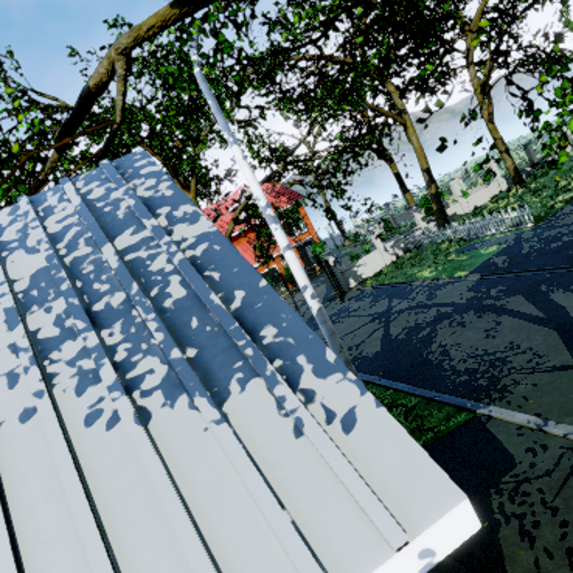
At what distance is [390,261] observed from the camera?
99.8 feet

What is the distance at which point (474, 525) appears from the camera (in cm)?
277

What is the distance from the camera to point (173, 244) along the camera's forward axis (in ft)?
14.5

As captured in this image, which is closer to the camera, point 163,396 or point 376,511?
point 376,511

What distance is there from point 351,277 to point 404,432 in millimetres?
26816

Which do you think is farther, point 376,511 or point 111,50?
point 111,50

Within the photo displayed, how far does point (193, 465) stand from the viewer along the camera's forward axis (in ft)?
9.98

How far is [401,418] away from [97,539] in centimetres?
940

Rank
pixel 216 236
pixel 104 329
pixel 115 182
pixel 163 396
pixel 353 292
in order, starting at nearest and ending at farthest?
1. pixel 163 396
2. pixel 104 329
3. pixel 216 236
4. pixel 115 182
5. pixel 353 292

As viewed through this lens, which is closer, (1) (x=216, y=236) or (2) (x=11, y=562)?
(2) (x=11, y=562)

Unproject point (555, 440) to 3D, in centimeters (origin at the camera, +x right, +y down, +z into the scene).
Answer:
(443, 256, 833)

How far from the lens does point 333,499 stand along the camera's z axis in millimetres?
2823

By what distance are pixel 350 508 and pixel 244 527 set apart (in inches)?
23.9

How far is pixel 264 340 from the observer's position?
364 centimetres

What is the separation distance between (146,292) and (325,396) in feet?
5.84

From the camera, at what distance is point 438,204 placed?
99.5 feet

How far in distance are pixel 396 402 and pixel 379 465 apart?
971 centimetres

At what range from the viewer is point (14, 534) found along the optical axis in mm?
2851

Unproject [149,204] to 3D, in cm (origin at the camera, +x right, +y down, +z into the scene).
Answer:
(-137, -81, 494)

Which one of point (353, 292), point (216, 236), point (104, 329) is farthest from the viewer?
point (353, 292)

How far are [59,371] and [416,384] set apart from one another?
423 inches

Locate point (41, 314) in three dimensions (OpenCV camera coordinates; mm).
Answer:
(-2057, 238, 4065)

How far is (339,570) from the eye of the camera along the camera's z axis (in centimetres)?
257
